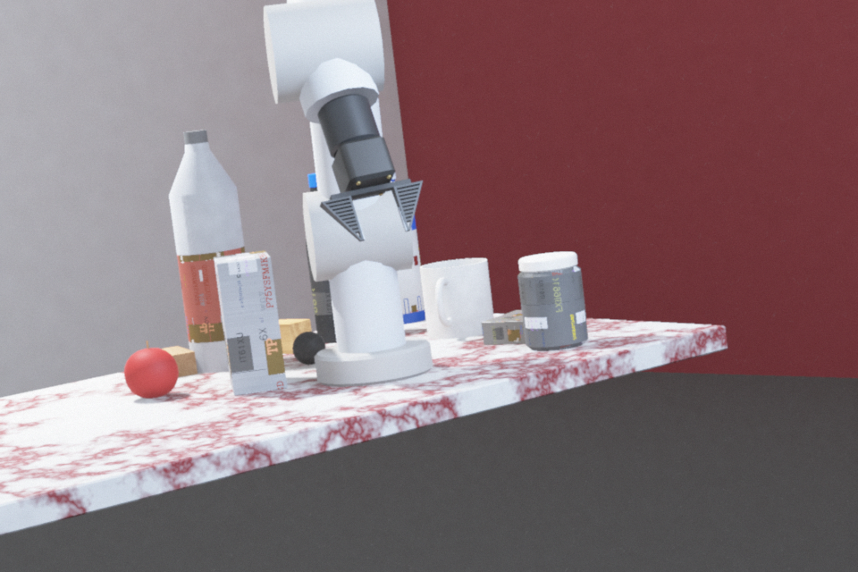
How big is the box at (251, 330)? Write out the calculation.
Physical size ≈ 16.4 cm
Opposite edges: (241, 254), (259, 391)
Apparent size = √((259 − 241)² + (391 − 254)²) = 138 px
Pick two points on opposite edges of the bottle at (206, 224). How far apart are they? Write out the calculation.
Physical size ≈ 31.1 cm
Opposite edges: (194, 131), (226, 371)
Apparent size = √((226 − 194)² + (371 − 131)²) = 242 px
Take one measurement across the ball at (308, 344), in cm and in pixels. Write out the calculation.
Physical size ≈ 4.1 cm
Opposite edges: (298, 359), (317, 334)
Apparent size = √((317 − 298)² + (359 − 334)²) = 31 px
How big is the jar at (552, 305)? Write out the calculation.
Physical size ≈ 11.8 cm
Opposite edges: (547, 253), (558, 350)
Apparent size = √((558 − 547)² + (350 − 253)²) = 98 px
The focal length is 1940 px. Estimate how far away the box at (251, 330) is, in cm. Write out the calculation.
Depth = focal length × physical size ÷ apparent size = 1940 × 16.4 ÷ 138 = 230.6 cm
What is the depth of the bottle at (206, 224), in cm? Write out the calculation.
Depth = focal length × physical size ÷ apparent size = 1940 × 31.1 ÷ 242 = 249.3 cm
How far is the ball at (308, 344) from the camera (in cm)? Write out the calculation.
Depth = focal length × physical size ÷ apparent size = 1940 × 4.1 ÷ 31 = 256.6 cm
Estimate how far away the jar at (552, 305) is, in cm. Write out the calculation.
Depth = focal length × physical size ÷ apparent size = 1940 × 11.8 ÷ 98 = 233.6 cm
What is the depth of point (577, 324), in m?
2.347
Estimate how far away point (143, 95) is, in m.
6.221
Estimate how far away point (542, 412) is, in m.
5.981
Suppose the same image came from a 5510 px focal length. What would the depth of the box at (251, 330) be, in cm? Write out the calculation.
Depth = focal length × physical size ÷ apparent size = 5510 × 16.4 ÷ 138 = 654.8 cm
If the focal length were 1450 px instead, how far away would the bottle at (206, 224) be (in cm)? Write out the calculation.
Depth = focal length × physical size ÷ apparent size = 1450 × 31.1 ÷ 242 = 186.3 cm
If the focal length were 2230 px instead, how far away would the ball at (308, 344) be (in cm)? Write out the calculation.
Depth = focal length × physical size ÷ apparent size = 2230 × 4.1 ÷ 31 = 294.9 cm
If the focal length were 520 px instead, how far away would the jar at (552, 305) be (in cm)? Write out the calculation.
Depth = focal length × physical size ÷ apparent size = 520 × 11.8 ÷ 98 = 62.6 cm
